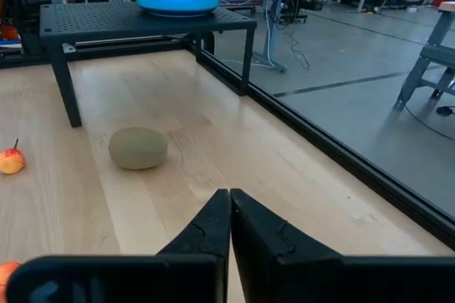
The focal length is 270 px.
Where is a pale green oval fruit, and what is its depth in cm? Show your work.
Pixel: (138, 144)
Endpoints: (109, 148), (167, 148)
Apparent size = 167 − 109 = 58 px
Physical size ≈ 7.0 cm
Depth = focal length × physical size ÷ apparent size = 270 × 7.0 ÷ 58 = 32.6 cm
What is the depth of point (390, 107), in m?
2.461
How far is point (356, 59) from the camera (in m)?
3.481
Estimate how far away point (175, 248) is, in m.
0.060
